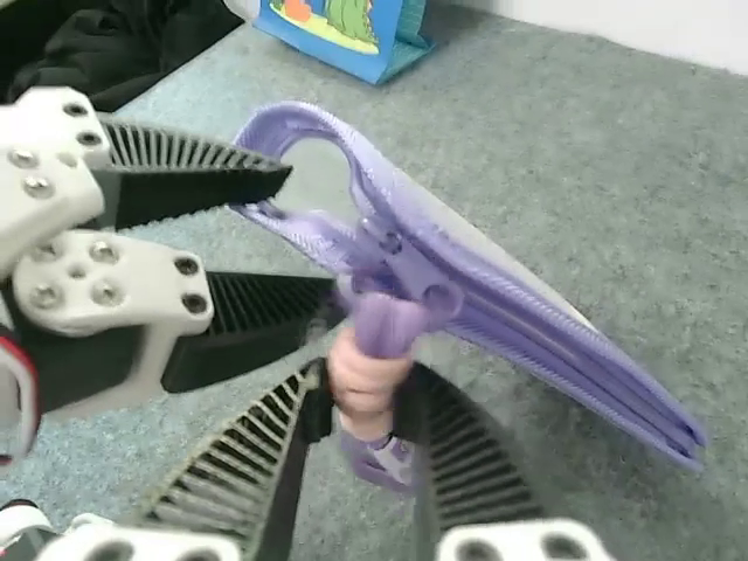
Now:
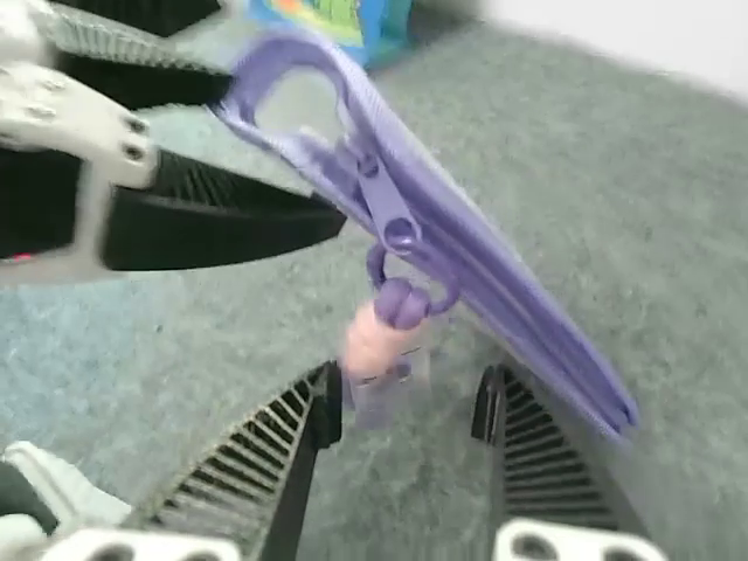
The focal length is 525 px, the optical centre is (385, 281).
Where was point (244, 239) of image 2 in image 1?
[280, 340]
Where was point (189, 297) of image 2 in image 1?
hidden
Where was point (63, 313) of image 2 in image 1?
hidden
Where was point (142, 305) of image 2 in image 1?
hidden
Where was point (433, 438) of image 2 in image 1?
hidden
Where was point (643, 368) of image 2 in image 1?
[691, 389]
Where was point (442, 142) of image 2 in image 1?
[465, 157]
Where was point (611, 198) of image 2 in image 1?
[646, 208]
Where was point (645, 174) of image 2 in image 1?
[681, 180]
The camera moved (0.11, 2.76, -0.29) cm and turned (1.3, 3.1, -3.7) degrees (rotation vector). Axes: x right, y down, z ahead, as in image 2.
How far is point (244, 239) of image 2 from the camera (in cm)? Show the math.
Same point in image 1: (280, 340)
Lens distortion: small
With the camera's turn undone = (280, 340) rotated by (-1.3, -3.1, 3.7) degrees = (246, 345)
Shift in y = 345 - 239 = 106 px
Pixels from centre = 345 - 281 = 64 px
Depth = (focal length · move down - pixels from centre · move ahead) / shift = (525 · 2.76 - 64 · (-0.29)) / 106 = (1449 - (-18.56)) / 106 = 1467.56 / 106 = 13.8 cm
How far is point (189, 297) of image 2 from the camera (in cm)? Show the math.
Same point in image 1: hidden, so can't triangulate
Depth by eye ≈ 35.9 cm
